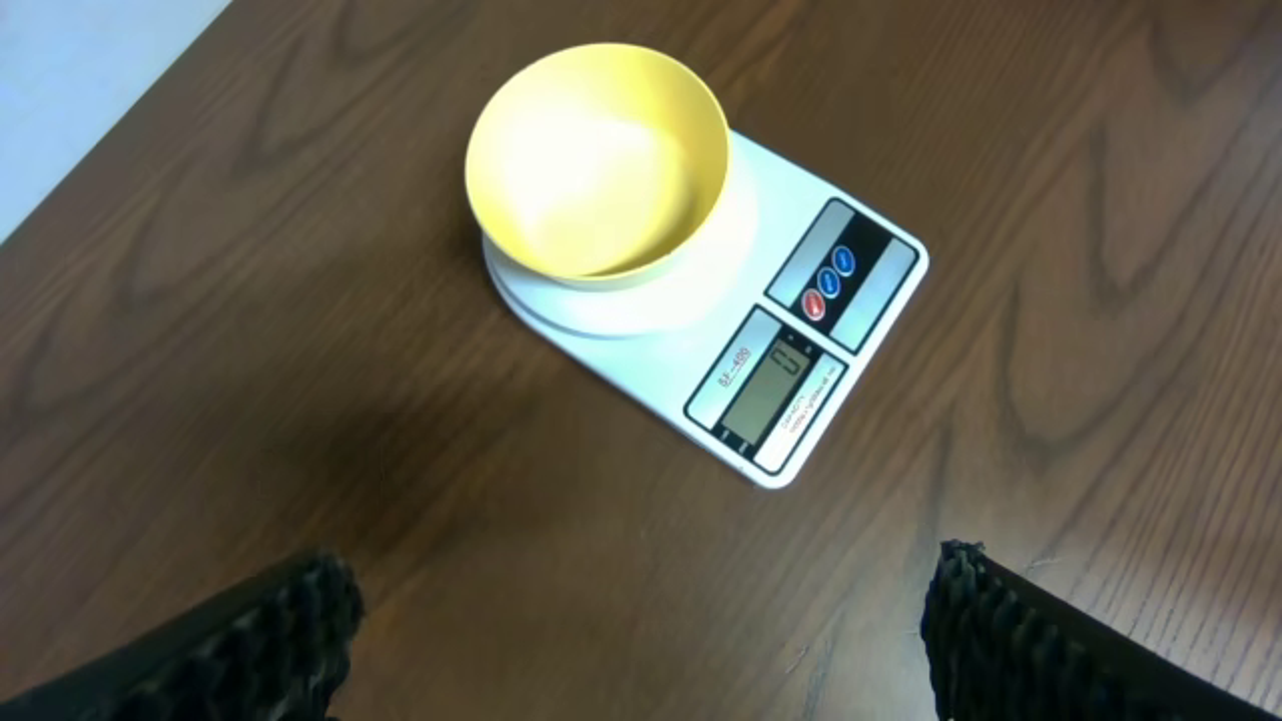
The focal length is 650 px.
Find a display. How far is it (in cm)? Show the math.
Pixel: (786, 363)
Opposite edges: (738, 433), (794, 348)
Size in the image = sqrt((794 - 738)^2 + (433 - 348)^2) = 102 px
Actual size: about 5.1 cm
Distance from the camera = focal length * actual size / size in the image = 650 * 5.1 / 102 = 32.5 cm
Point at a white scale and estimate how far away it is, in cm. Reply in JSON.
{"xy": [736, 341], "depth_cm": 32.2}
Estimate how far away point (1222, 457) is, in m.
0.308
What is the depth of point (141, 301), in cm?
38.1
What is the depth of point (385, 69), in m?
0.417
